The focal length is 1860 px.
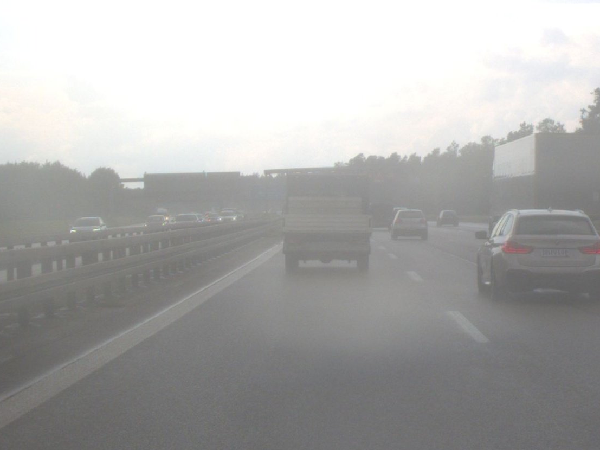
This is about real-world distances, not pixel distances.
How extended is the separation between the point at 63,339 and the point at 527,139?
134 feet

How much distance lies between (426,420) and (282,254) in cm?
2802

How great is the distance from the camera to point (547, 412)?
13775 millimetres

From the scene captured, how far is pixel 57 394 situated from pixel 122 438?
3.11 metres

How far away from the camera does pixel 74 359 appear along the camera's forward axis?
18533 millimetres

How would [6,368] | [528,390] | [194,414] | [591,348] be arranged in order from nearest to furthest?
[194,414] → [528,390] → [6,368] → [591,348]

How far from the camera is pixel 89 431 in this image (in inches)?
498

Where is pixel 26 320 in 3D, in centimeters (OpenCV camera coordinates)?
(-360, 125, 2462)

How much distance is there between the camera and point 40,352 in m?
19.6

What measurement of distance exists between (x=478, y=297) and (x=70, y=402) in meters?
13.7

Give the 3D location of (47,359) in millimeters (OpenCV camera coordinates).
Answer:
(-2473, 1309, 18298)

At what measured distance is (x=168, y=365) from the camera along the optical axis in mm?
17883

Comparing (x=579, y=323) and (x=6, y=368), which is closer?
(x=6, y=368)

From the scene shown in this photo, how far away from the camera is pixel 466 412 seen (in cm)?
1363

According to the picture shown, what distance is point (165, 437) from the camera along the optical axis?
1228 centimetres

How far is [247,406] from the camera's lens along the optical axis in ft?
47.1

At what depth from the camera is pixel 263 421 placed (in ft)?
42.9

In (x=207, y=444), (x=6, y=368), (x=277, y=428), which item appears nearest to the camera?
(x=207, y=444)

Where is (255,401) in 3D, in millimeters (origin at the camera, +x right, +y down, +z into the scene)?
(-352, 1379, 14647)

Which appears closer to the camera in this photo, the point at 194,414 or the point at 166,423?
the point at 166,423

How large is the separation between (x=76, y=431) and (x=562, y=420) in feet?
11.3

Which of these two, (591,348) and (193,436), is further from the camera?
(591,348)

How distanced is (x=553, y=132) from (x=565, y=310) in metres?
33.6
